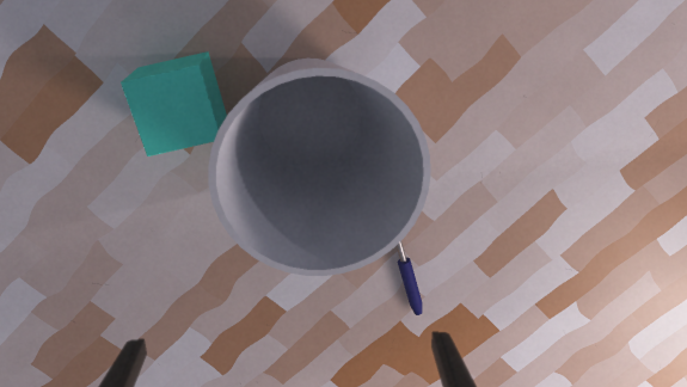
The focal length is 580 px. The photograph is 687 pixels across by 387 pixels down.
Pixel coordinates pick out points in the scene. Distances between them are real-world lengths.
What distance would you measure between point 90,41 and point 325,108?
4.93 inches

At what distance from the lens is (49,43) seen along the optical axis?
295 mm

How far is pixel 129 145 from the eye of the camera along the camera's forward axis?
0.319 meters

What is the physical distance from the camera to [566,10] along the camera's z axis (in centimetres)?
31.4

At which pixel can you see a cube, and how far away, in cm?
(175, 103), 27.5 cm

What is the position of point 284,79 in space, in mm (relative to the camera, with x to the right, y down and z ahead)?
(-22, -42, 216)

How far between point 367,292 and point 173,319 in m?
0.123

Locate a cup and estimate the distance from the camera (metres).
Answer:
(319,170), 0.324 metres

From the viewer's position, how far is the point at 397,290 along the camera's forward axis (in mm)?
373

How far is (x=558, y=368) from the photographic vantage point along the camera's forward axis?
411mm

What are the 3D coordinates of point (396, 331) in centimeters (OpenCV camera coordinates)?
(3.5, 9.1, 38.5)

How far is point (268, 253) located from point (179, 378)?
0.183 meters

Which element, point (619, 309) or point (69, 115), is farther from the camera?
point (619, 309)

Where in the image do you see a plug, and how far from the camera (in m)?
(409, 281), 0.361 m

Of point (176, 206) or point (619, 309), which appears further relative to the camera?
point (619, 309)

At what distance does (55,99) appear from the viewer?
0.306 meters

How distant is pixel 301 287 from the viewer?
36.5 cm

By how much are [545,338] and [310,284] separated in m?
0.168

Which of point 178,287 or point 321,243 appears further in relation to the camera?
point 178,287

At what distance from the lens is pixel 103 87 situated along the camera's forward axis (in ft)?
1.003
